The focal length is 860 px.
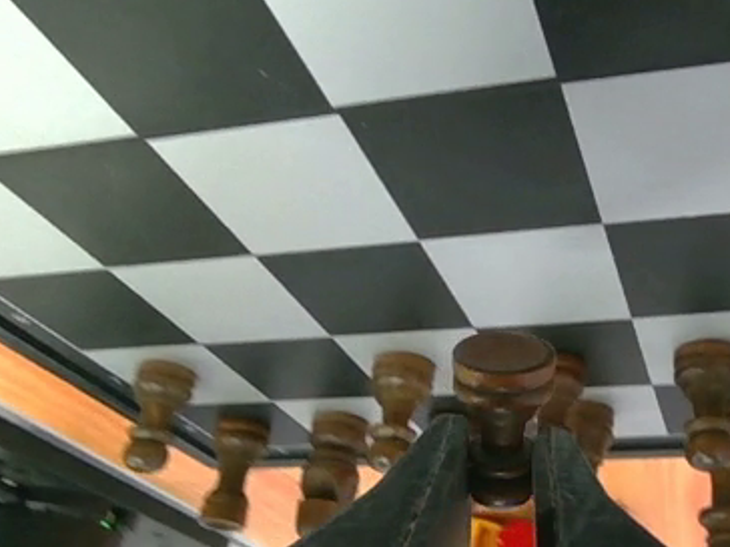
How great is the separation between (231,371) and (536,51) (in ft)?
0.466

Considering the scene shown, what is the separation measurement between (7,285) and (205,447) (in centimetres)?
10.3

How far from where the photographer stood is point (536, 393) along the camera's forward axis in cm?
13.2

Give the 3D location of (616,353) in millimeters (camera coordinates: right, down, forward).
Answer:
(59, 19, 194)

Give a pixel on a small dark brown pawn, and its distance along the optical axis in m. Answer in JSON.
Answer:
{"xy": [504, 379], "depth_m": 0.130}

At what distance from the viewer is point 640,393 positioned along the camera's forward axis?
211 millimetres

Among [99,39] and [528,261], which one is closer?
[99,39]

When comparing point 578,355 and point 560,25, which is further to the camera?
point 578,355

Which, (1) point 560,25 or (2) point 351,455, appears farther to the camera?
(2) point 351,455

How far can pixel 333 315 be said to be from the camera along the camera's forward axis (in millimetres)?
200

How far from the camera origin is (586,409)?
0.219m

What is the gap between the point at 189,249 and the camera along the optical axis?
18.4 centimetres

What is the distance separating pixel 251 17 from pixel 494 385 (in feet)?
0.206

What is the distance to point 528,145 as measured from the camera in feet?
0.452

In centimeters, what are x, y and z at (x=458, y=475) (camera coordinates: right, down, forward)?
(1.4, 3.0, 12.5)

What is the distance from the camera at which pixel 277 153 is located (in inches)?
5.97

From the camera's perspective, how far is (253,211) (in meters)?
0.168
